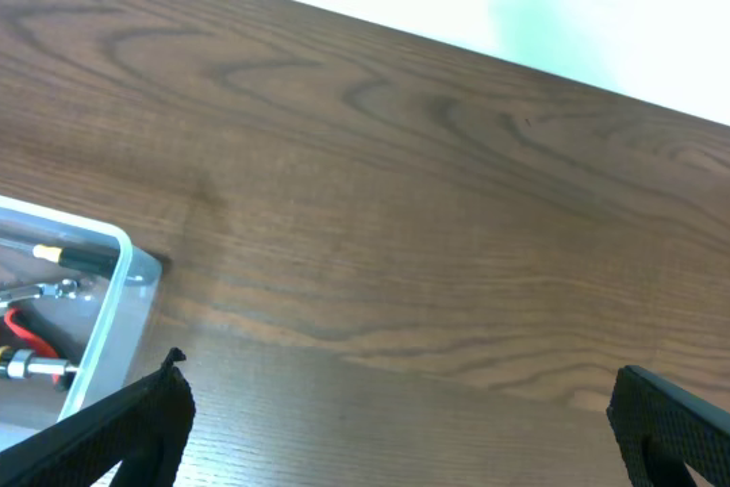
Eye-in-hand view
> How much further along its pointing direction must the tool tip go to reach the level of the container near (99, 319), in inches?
About 6.9 in, forward only.
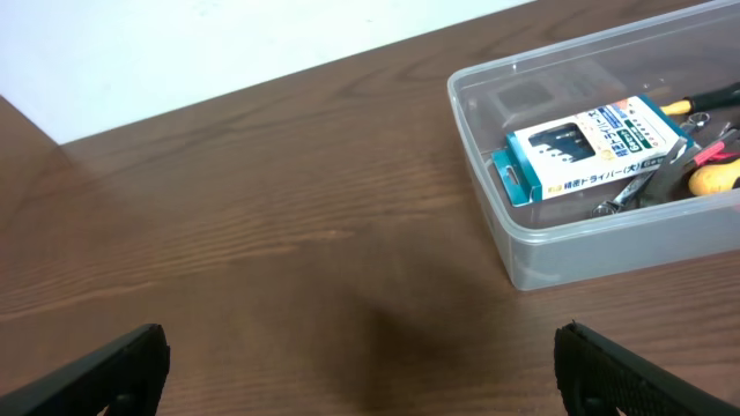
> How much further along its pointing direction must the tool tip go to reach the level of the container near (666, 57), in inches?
About 11.9 in, forward only.
